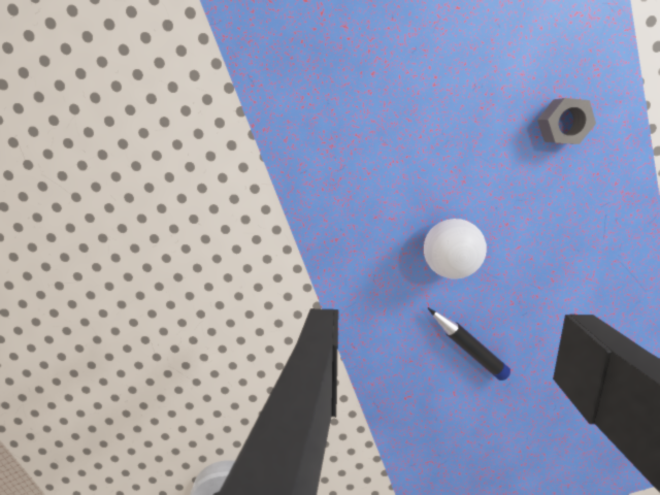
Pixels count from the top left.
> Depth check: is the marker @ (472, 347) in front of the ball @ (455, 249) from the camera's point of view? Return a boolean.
false
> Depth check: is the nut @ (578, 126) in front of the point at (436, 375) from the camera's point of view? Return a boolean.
true
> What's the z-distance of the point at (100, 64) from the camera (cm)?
38.0cm
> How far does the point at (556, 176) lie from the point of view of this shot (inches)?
16.2in
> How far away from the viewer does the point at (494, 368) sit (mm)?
448mm
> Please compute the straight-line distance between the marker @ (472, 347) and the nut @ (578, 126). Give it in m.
0.235m
